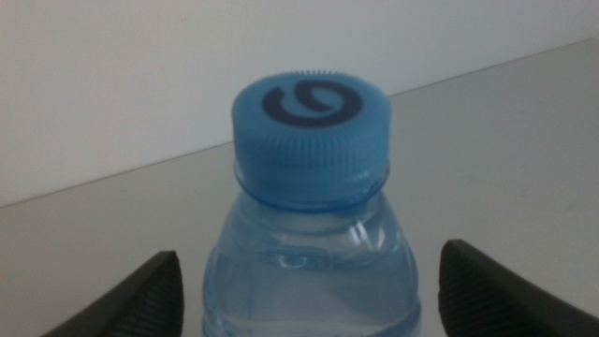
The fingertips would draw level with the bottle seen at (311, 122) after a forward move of twenty-six centimetres.
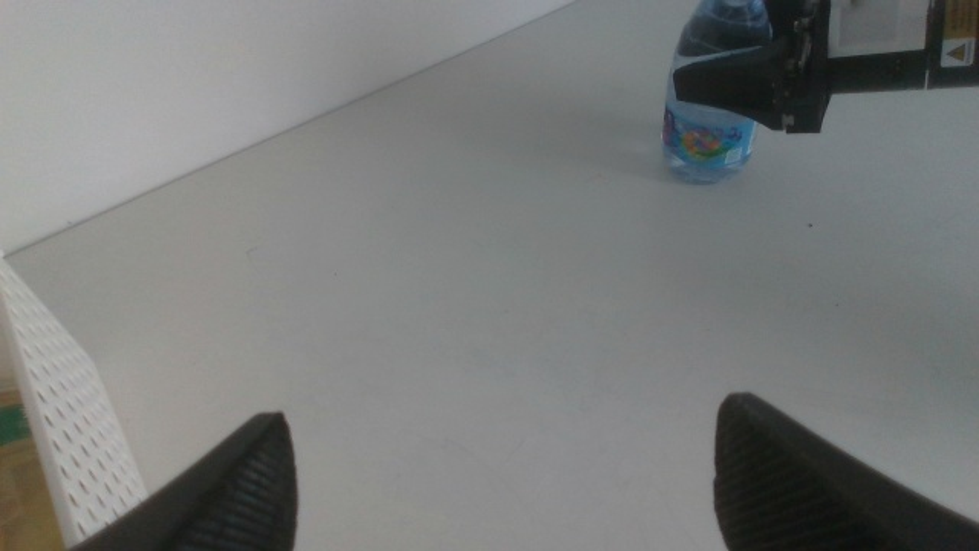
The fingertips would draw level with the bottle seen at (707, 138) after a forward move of thirty-eight centimetres.
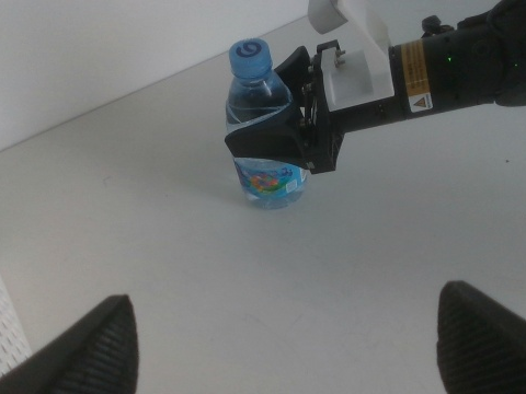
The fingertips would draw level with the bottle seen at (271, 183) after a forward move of thirty-one centimetres.
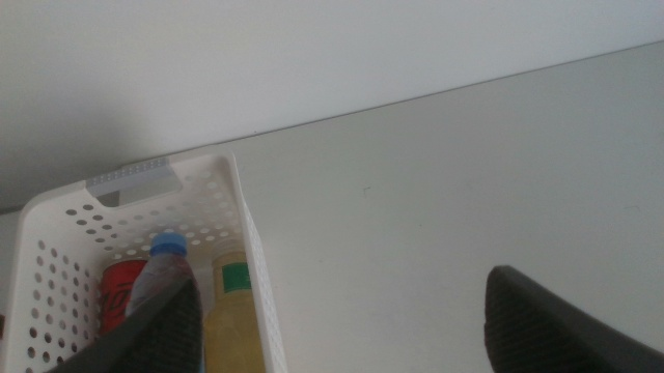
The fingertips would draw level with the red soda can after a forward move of twenty-six centimetres.
